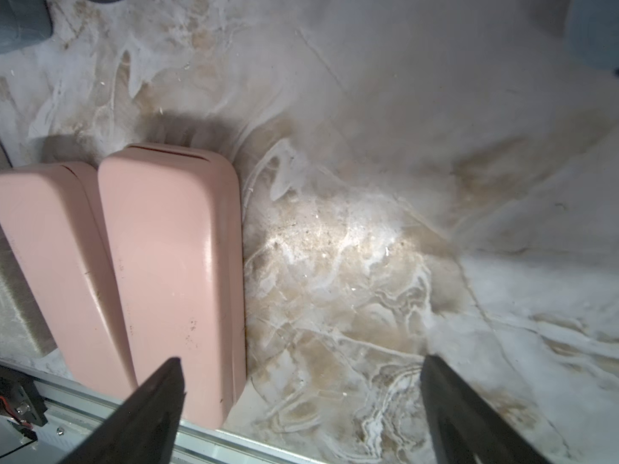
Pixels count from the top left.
> The pink case @ column 170, row 190 — how far ahead of the fingertips along the approach axis? [m] Roughly is fine.
about 0.06 m
> Identify whether the pink case @ column 170, row 190 is left or right of the gripper in the image.
left
> What up/down adjustment of the end effector, in its own frame, centers it on the pink case @ column 170, row 190? [m] Roughly is fine.
up: 0.04 m
